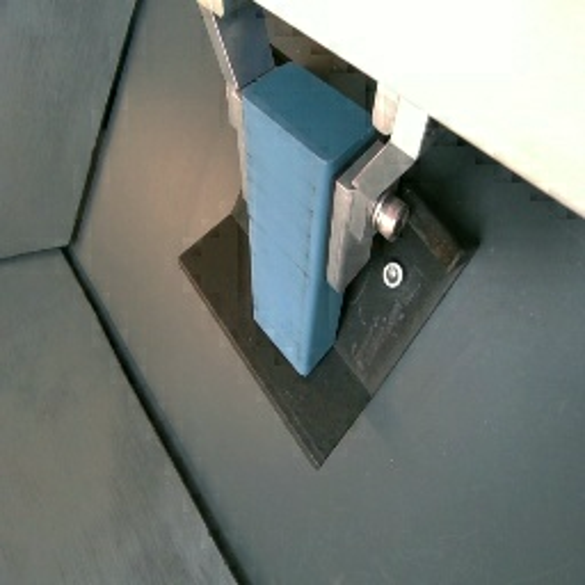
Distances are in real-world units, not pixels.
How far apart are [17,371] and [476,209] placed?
35.4 cm

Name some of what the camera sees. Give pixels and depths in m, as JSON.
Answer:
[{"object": "dark fixture", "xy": [346, 366], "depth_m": 0.194}]

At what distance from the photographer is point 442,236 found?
0.11 m

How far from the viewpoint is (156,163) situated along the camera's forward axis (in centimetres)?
27.1

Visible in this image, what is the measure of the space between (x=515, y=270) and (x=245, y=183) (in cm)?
12.1

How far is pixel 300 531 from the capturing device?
9.00 inches

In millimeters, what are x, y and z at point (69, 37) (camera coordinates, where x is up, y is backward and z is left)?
(144, -266, 163)

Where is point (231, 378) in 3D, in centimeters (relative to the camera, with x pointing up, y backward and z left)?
(-4.5, -24.9, 3.7)

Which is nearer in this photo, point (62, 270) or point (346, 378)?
point (346, 378)

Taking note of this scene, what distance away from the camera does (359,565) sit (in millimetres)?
208

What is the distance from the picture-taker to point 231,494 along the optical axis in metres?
0.26

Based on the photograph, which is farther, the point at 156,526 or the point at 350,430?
the point at 156,526

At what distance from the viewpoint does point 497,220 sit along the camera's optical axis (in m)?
0.16

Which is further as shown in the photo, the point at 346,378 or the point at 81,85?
the point at 81,85

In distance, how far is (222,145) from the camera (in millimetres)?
236

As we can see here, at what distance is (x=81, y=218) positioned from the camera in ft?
1.08

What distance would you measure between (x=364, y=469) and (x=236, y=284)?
0.11m

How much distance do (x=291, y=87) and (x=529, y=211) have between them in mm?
110
